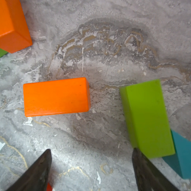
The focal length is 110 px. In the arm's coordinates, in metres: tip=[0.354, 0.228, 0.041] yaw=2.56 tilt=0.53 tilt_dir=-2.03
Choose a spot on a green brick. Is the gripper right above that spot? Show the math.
Green brick: at (147, 117)
Going straight down, the gripper lands at: (95, 142)
Gap right in the image ≈ 0.046 m
Gap up in the image ≈ 0.032 m
Image right, in the arm's axes = (cos(yaw), sin(yaw)) = (cos(2.56), sin(2.56)) = (-0.836, 0.549)
Image up, in the arm's axes = (-sin(yaw), cos(yaw)) = (-0.549, -0.836)
Move = gap right · image right + gap up · image up = 0.046 · (-0.836, 0.549) + 0.032 · (-0.549, -0.836) = (-0.056, -0.001) m
Target = tip + move = (0.354, 0.228) + (-0.056, -0.001) = (0.298, 0.227) m
Length of the move = √((-0.056)² + (-0.001)²) = 0.056 m
Lined up (within 0.02 m)? 0.056 ≥ 0.02, so no
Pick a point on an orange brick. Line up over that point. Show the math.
Orange brick: at (56, 96)
Going straight down, the gripper lands at: (95, 142)
Gap right in the image ≈ -0.035 m
Gap up in the image ≈ 0.048 m
Image right, in the arm's axes = (cos(yaw), sin(yaw)) = (cos(2.56), sin(2.56)) = (-0.836, 0.549)
Image up, in the arm's axes = (-sin(yaw), cos(yaw)) = (-0.549, -0.836)
Move = gap right · image right + gap up · image up = -0.035 · (-0.836, 0.549) + 0.048 · (-0.549, -0.836) = (0.003, -0.059) m
Target = tip + move = (0.354, 0.228) + (0.003, -0.059) = (0.357, 0.169) m
Length of the move = √(0.003² + (-0.059)²) = 0.059 m
Already lined up (within 0.02 m)? 0.059 ≥ 0.02, so no
